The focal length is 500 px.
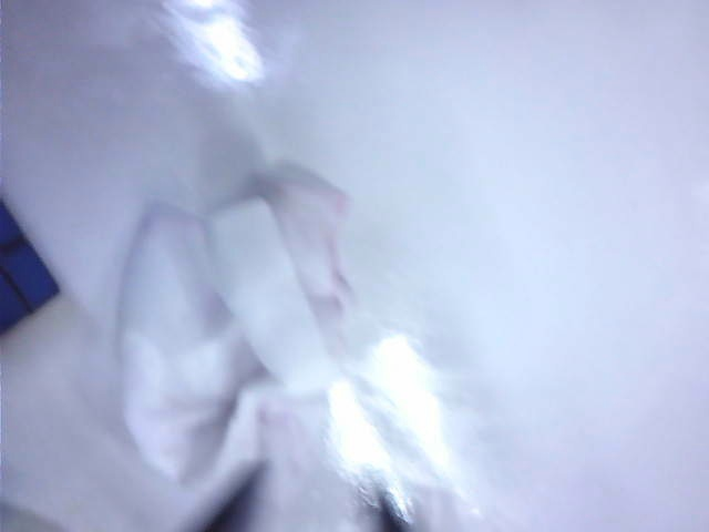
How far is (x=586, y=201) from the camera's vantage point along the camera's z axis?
0.548 feet

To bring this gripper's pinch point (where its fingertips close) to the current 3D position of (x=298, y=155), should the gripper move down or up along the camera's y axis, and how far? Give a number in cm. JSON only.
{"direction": "up", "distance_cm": 7.1}

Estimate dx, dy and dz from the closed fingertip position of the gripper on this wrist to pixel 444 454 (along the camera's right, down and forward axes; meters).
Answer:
(0.040, 0.034, 0.098)

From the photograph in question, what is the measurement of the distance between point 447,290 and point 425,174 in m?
0.040

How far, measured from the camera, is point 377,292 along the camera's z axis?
0.165m

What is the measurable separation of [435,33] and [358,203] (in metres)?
0.052

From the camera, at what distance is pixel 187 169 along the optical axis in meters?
0.147

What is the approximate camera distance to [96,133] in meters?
0.141

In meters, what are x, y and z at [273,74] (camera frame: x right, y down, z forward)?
(-0.025, -0.054, 0.141)

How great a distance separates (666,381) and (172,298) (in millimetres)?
182

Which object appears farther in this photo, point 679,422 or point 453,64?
point 679,422

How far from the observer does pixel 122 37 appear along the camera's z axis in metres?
0.134

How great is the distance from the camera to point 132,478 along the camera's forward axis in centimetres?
17.7

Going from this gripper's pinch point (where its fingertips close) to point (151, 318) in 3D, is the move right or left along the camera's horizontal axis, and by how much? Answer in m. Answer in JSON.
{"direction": "left", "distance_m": 0.053}

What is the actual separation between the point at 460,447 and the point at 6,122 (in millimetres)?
181

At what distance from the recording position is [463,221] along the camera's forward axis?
16.3 cm

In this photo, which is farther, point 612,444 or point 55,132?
point 612,444

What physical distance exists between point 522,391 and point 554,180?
0.079 meters

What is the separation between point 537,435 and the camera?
197 millimetres

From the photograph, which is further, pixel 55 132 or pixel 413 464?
pixel 413 464

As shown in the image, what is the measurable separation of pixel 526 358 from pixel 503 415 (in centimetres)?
2.5

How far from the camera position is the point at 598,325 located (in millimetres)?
183

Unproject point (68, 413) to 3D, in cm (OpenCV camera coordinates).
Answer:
(-9.7, 4.8, 16.6)

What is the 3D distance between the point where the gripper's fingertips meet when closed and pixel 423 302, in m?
0.084

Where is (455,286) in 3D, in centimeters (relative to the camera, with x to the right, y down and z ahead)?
(3.1, 0.6, 17.0)
